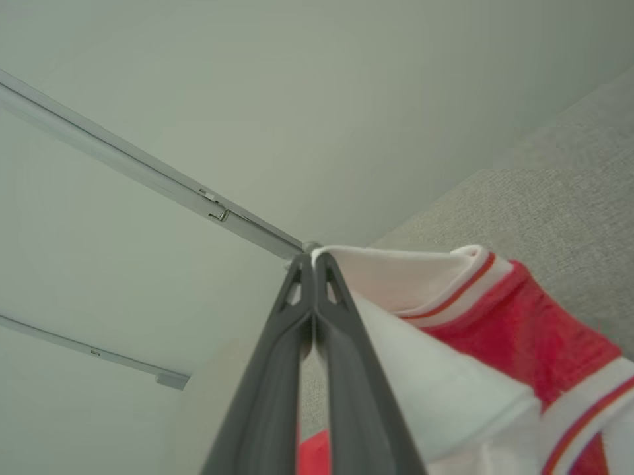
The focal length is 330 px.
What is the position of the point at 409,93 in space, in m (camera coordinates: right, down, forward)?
(0.131, -0.206, 0.470)

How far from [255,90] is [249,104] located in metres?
0.03

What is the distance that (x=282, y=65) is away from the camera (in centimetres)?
44.8

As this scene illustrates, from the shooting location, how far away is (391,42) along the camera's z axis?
422mm

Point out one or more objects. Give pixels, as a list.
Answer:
- white sleeve (408, 278)
- pale wall (69, 202)

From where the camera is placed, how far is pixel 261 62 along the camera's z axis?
0.44 m

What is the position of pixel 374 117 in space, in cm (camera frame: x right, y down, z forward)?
(8.6, -18.2, 49.9)

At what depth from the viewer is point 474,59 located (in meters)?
0.43

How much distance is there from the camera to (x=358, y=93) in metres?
0.47

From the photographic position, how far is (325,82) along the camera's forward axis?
18.21 inches

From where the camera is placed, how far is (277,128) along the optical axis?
51.8cm

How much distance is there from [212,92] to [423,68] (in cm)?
30.1

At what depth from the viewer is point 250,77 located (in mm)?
459
